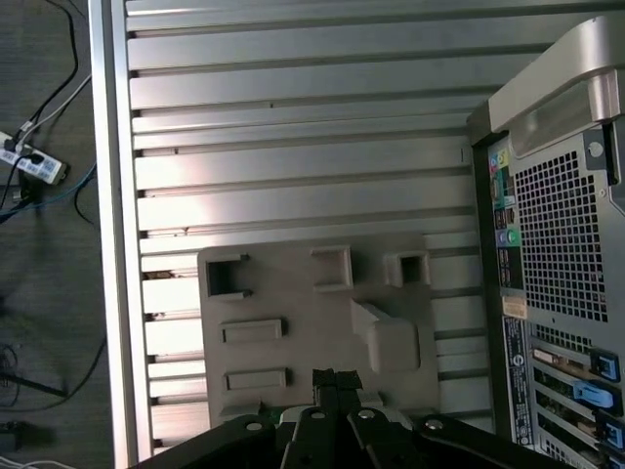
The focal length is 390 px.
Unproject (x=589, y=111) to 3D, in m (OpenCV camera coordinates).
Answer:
(0.170, -0.078, 0.233)

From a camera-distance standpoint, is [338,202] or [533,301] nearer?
[533,301]

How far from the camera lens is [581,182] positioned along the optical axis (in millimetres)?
247

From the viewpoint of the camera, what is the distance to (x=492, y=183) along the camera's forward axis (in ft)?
1.160

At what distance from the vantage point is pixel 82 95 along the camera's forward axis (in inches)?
48.14

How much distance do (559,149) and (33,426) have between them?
59.15 inches

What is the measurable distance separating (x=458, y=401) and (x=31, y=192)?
133.3 centimetres

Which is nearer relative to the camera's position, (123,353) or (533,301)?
(533,301)

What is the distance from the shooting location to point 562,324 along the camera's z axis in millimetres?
275

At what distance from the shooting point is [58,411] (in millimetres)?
1175

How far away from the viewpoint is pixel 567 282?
0.270 metres

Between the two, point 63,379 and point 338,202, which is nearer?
point 338,202

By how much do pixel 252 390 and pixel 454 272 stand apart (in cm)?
22.2

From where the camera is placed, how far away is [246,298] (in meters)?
0.365

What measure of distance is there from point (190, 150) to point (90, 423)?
3.850ft

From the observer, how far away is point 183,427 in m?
0.365

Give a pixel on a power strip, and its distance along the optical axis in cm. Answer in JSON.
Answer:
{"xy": [35, 165], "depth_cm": 117.5}

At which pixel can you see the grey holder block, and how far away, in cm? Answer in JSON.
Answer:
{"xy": [293, 292], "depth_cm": 36.6}

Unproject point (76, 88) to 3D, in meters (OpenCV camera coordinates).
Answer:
(-0.751, -0.487, 1.227)
